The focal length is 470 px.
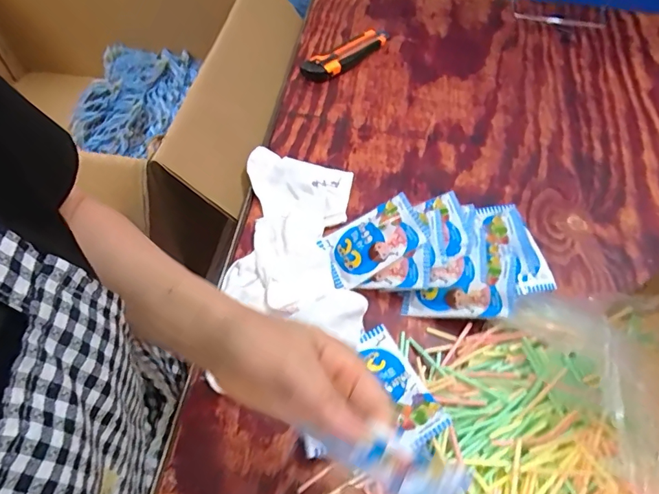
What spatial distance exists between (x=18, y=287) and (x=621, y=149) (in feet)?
2.173

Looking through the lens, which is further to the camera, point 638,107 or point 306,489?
point 638,107

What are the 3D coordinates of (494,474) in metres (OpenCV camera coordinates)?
(0.128, 0.177, 0.360)

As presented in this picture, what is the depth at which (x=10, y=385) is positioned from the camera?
20.1 cm

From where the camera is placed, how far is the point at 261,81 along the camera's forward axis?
61.1cm

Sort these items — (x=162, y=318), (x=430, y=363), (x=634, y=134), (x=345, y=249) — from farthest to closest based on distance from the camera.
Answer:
(x=634, y=134) → (x=345, y=249) → (x=430, y=363) → (x=162, y=318)

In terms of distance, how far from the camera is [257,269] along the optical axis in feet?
1.524

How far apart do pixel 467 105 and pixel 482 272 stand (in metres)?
0.283

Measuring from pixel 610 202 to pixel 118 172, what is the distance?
1.792 ft

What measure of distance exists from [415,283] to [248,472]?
0.221 m

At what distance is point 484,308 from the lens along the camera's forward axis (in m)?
0.425

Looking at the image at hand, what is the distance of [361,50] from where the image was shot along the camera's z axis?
0.672m

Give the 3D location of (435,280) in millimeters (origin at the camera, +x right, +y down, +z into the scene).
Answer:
(102, 32, 445)

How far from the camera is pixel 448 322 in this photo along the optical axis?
44.5 cm

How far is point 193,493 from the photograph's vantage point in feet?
1.207

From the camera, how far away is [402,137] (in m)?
0.587

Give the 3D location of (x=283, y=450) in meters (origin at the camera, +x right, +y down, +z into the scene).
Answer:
(-0.038, 0.168, 0.384)

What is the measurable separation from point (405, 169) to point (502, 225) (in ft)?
0.511

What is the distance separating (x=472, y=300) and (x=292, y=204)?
217 mm

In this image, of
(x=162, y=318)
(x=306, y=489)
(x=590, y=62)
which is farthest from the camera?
(x=590, y=62)

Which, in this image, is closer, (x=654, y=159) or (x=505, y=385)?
(x=505, y=385)

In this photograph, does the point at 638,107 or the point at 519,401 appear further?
the point at 638,107

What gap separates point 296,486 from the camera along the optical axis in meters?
0.370
